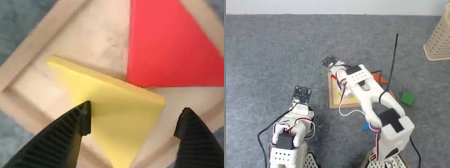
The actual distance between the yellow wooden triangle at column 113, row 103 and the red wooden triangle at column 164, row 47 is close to 43 mm.
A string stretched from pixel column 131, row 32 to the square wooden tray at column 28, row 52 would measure 59 mm.
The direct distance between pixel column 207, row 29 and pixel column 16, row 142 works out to 139 mm.
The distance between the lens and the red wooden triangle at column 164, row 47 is 119 mm.
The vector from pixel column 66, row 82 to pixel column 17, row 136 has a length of 53 mm.
